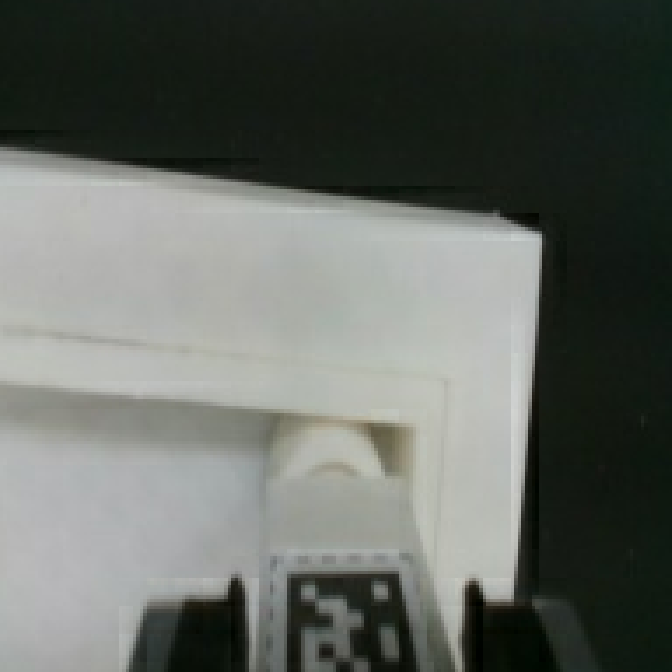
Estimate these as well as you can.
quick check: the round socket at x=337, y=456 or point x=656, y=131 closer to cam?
The round socket at x=337, y=456.
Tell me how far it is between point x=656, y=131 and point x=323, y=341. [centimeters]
10.2 centimeters.
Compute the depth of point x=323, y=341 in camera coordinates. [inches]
4.9 inches.
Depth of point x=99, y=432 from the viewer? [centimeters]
15.0 centimeters.
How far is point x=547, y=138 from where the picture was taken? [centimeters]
15.4 centimeters.
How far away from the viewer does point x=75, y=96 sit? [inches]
5.5 inches.
